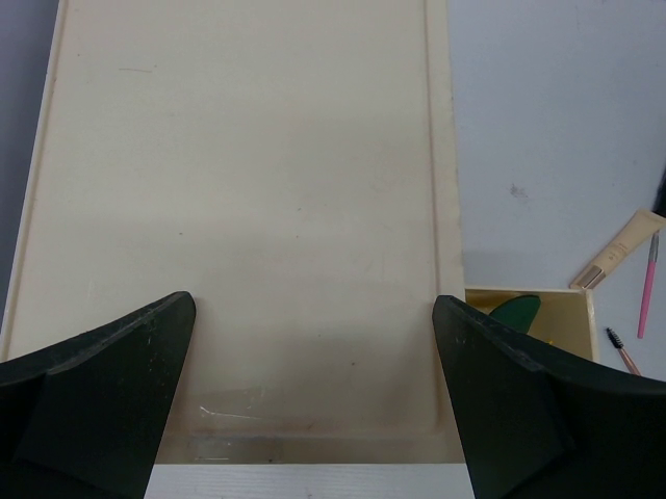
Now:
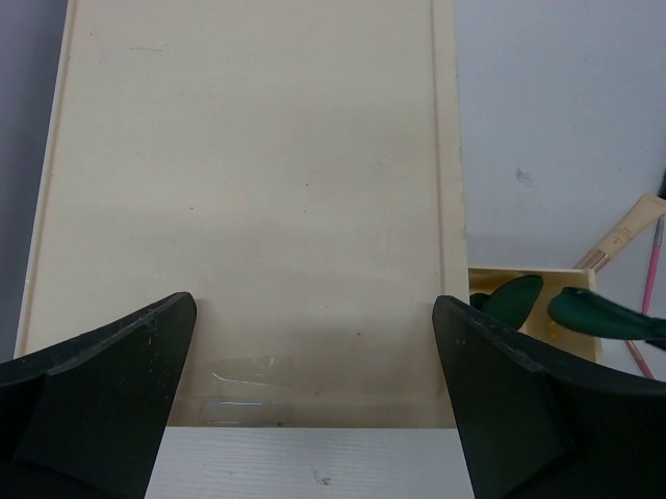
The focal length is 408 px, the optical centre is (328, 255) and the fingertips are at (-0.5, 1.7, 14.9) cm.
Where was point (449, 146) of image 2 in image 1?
[445, 167]
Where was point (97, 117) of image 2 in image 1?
[81, 140]
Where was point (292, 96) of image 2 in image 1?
[284, 114]
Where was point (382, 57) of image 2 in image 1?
[375, 76]
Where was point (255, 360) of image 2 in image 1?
[246, 391]
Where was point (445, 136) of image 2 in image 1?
[441, 157]
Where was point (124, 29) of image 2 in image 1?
[110, 47]
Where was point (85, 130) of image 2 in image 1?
[68, 153]
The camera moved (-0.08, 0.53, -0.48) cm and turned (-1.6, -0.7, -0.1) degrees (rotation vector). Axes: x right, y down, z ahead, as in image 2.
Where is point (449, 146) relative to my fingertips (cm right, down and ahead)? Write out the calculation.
Match in image 1: (445, 167)
Lens distortion: small
Corrected for the turn = (445, 167) rotated by (1.6, 0.7, 0.1) degrees = (451, 155)
Parallax in y = 155 − 146 = 9 px, too small to triangulate
Estimated depth ≈ 16.4 cm
Right of the camera = (x − centre x) × depth / focal length = (449 − 328) × 16.4 / 408 = 4.9 cm
Down from the camera = (y − centre y) × depth / focal length = (146 − 255) × 16.4 / 408 = -4.4 cm
From the fingertips = (right, down, depth) − fingertips = (4.9, -4.4, 16.4) − (-0.5, 1.7, 14.9) = (5.4, -6.1, 1.5) cm
Between the fingers? no
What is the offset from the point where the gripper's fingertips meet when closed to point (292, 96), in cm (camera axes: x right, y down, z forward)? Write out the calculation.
Match in image 1: (284, 114)
Lens distortion: small
Corrected for the turn = (284, 114) rotated by (1.6, 0.7, 0.1) degrees = (289, 101)
Parallax in y = 101 − 96 = 5 px, too small to triangulate
Estimated depth ≈ 16.7 cm
Right of the camera = (x − centre x) × depth / focal length = (292 − 328) × 16.7 / 408 = -1.5 cm
Down from the camera = (y − centre y) × depth / focal length = (96 − 255) × 16.7 / 408 = -6.5 cm
From the fingertips = (right, down, depth) − fingertips = (-1.5, -6.5, 16.7) − (-0.5, 1.7, 14.9) = (-1.0, -8.2, 1.8) cm
Between the fingers? no
